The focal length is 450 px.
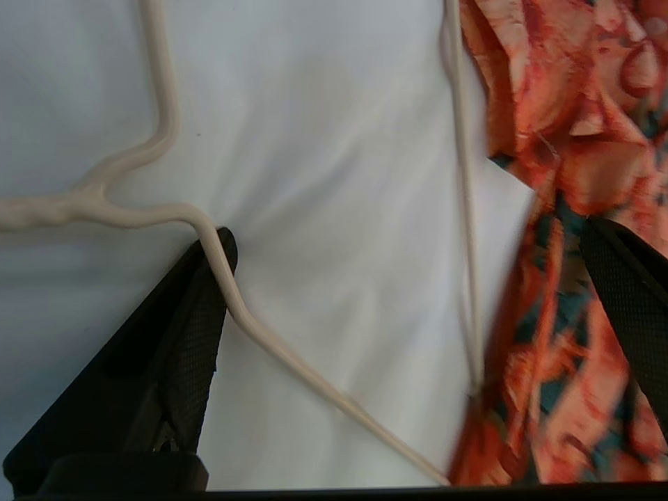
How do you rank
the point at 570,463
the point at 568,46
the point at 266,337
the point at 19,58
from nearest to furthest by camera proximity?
the point at 19,58
the point at 266,337
the point at 568,46
the point at 570,463

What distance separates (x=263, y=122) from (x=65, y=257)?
2.01 inches

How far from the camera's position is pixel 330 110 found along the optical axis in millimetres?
123

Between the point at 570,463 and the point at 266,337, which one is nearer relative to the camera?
the point at 266,337

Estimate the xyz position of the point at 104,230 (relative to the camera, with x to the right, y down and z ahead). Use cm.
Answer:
(-4.4, -0.4, 9.0)

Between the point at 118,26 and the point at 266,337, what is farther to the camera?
the point at 266,337

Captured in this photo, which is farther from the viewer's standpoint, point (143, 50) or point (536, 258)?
point (536, 258)

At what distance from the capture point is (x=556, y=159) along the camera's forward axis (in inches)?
7.22

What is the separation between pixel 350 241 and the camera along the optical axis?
0.136 meters

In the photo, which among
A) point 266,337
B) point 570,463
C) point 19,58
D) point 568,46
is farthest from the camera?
point 570,463

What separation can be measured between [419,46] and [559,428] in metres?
0.248

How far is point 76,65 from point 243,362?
0.074 meters

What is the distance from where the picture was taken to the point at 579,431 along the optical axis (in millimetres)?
288

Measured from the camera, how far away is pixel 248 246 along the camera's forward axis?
0.112 m

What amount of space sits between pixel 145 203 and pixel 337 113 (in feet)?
0.188

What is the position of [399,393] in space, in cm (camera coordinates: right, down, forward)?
(2.5, 5.4, 16.9)

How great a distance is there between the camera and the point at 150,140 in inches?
3.64

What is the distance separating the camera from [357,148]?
132mm

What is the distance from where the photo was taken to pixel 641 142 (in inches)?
8.95

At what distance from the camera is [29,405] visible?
87mm

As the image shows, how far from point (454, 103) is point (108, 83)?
0.382 ft

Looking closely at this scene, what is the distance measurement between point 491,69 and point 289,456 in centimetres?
14.9

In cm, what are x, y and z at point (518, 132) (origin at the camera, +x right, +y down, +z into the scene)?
(7.2, -4.6, 17.1)
